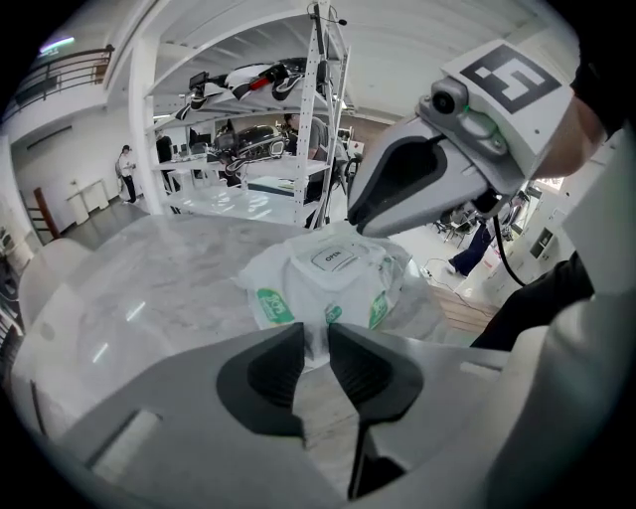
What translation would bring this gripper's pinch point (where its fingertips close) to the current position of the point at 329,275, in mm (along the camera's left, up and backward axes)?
(-3, 32, -16)

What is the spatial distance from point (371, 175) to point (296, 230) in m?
0.181

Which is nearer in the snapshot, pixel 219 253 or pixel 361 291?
pixel 361 291

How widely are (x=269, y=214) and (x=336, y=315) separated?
1187 mm

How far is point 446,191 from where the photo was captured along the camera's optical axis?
0.273ft

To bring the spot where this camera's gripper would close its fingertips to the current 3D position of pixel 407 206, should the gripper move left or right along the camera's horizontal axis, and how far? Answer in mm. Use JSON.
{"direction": "right", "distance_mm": 61}

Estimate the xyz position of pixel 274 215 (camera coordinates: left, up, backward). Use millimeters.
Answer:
(341, 291, -1178)

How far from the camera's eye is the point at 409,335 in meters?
0.139

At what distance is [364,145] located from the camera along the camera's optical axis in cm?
433.8

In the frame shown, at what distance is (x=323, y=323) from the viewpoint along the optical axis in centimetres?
11.4

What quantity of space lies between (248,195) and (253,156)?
751mm

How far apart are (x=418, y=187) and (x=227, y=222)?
31.2 centimetres

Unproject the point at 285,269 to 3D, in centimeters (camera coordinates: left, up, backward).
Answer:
(2.8, -1.7, -13.1)

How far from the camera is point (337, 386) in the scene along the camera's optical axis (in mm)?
106

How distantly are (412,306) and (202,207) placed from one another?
173.1cm

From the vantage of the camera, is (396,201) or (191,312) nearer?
(396,201)

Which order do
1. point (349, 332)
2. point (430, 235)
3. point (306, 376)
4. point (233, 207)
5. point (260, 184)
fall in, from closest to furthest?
1. point (349, 332)
2. point (306, 376)
3. point (233, 207)
4. point (260, 184)
5. point (430, 235)

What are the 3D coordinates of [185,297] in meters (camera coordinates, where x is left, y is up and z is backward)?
(0.160, -0.057, -0.144)

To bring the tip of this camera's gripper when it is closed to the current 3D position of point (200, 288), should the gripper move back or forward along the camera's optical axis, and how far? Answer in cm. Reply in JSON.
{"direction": "forward", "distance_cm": 4.8}

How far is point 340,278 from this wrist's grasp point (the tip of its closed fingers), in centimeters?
3.6

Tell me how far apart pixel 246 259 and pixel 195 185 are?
2588 mm

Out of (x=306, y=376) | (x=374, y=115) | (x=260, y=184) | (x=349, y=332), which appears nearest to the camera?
(x=349, y=332)

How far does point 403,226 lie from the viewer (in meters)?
0.106

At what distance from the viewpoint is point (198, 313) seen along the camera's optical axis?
0.134 metres

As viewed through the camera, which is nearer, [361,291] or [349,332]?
[349,332]

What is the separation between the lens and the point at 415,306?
0.168 meters

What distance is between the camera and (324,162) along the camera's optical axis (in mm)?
1155
